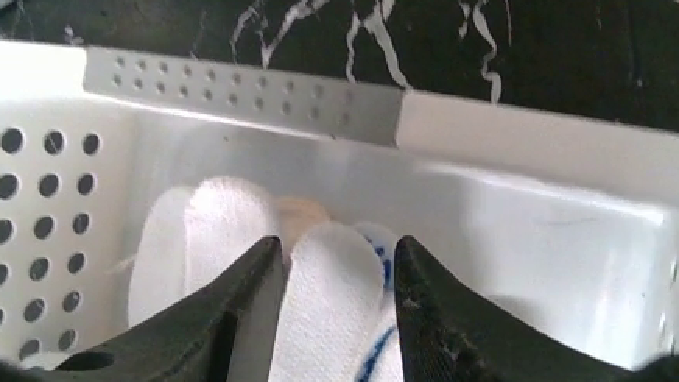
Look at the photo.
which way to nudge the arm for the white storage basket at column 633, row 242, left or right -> Right.
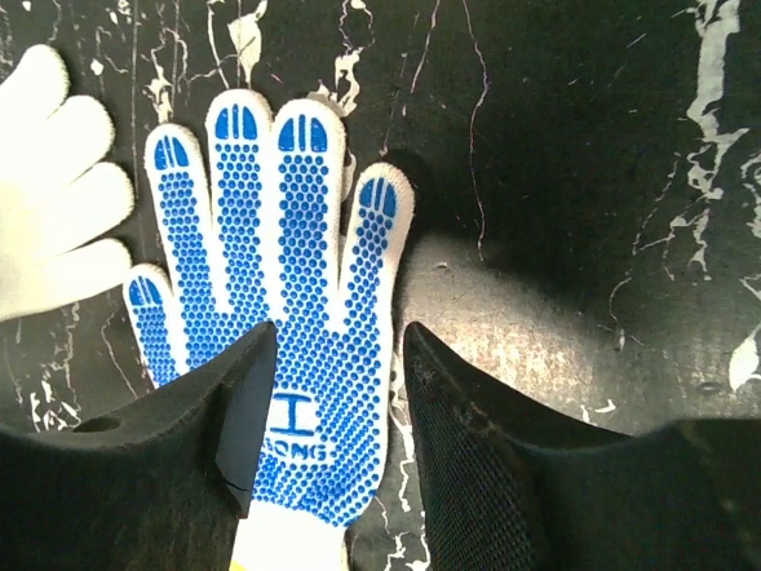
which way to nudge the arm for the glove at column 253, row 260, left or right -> Left.
